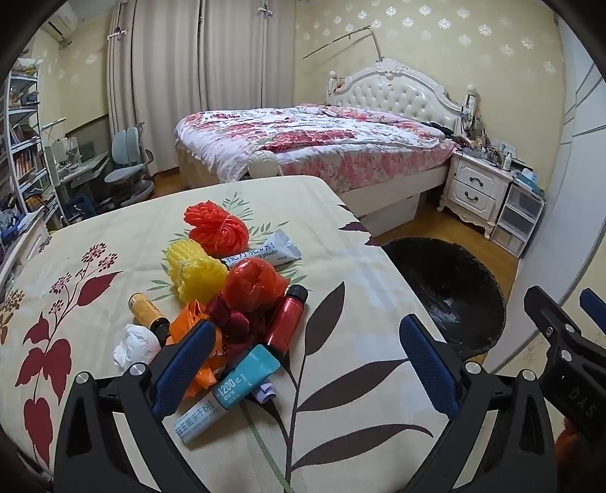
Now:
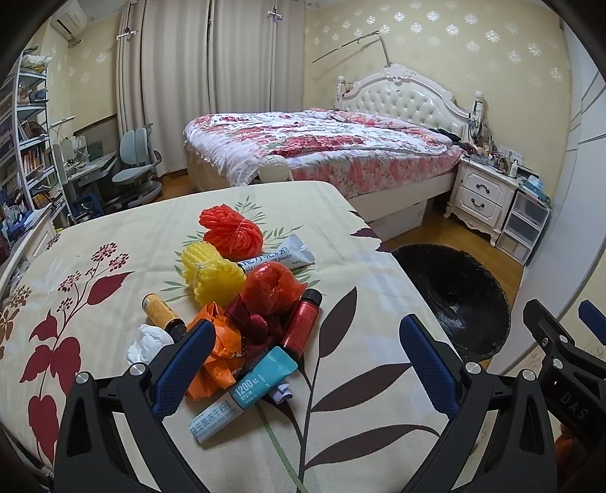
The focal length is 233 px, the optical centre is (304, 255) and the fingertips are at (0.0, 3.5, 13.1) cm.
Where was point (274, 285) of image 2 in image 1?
[255, 281]
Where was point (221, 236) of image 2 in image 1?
[205, 233]
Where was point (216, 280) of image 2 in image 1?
[198, 277]
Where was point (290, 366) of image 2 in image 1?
[273, 365]
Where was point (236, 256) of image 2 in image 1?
[221, 253]
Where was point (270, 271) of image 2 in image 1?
[251, 267]
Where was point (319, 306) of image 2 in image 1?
[305, 302]
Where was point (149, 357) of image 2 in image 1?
[135, 357]
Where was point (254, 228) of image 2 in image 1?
[239, 224]
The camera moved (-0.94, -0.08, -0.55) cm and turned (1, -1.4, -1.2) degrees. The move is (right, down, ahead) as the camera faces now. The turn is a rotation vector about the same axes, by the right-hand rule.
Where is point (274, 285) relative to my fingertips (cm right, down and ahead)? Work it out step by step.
Match in image 1: (255, 281)
Lens distortion: small
Without the rotation = (255, 281) rotated by (-1, 1.4, 1.2) degrees = (260, 284)
Shift in x = 260 − 274 = -14 px
Pixels from centre = 260 − 304 = -44 px
Depth = (focal length × move right − pixels from centre × move ahead) ÷ shift = (233 × (-0.94) − (-44) × (-0.55)) ÷ (-14) = (-219.02 − 24.2) ÷ (-14) = -243.22 ÷ (-14) = 17.4 cm
Right of the camera = (x − centre x) × depth ÷ focal length = (274 − 304) × 17.4 ÷ 233 = -2.2 cm
Down from the camera = (y − centre y) × depth ÷ focal length = (285 − 255) × 17.4 ÷ 233 = 2.2 cm
From the fingertips = (right, down, depth) − fingertips = (-2.2, 2.2, 17.4) − (0.0, 3.5, 13.1) = (-2.2, -1.3, 4.3) cm
Would closing now pinch that exact spot? no
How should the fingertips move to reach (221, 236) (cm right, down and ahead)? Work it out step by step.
Match in image 1: (205, 233)
Lens distortion: small
Without the rotation = (205, 233) rotated by (-1, 1.4, 1.2) degrees = (212, 235)
Shift in x = 212 − 221 = -9 px, too small to triangulate
Depth by eye ≈ 25.4 cm
Right of the camera ≈ -9.5 cm
Down from the camera ≈ -2.1 cm
From the fingertips = (right, down, depth) − fingertips = (-9.5, -2.1, 25.4) − (0.0, 3.5, 13.1) = (-9.5, -5.6, 12.3) cm
Would closing now pinch that exact spot? no
